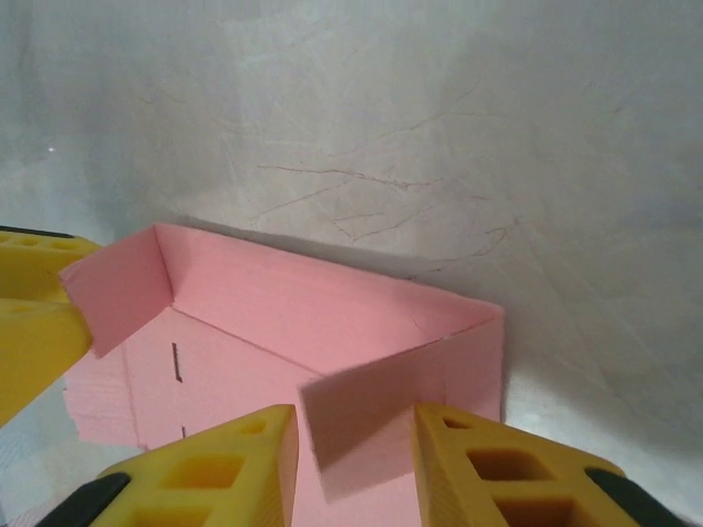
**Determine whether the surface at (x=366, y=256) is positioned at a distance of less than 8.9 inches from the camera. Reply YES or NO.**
YES

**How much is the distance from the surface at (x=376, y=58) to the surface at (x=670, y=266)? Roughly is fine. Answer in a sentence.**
The direct distance between the surface at (x=376, y=58) and the surface at (x=670, y=266) works out to 3 inches.

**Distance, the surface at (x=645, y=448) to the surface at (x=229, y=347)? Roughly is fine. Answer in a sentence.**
Measured point to point, the surface at (x=645, y=448) and the surface at (x=229, y=347) are 5 inches apart.

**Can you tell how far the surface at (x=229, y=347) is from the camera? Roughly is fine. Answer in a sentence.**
The camera sees the surface at (x=229, y=347) at a depth of 7 inches.

